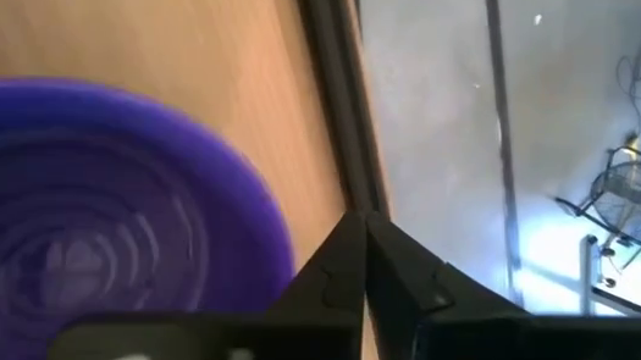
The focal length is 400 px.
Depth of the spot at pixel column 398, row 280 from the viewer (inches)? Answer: about 2.7 inches
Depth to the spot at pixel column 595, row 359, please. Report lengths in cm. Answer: about 3.6 centimeters
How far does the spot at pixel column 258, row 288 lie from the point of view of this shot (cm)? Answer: about 18.8 centimeters
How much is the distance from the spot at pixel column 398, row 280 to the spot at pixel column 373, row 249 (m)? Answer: about 0.016 meters
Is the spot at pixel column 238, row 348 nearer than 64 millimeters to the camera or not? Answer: yes
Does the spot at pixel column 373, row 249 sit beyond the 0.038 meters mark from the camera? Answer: yes
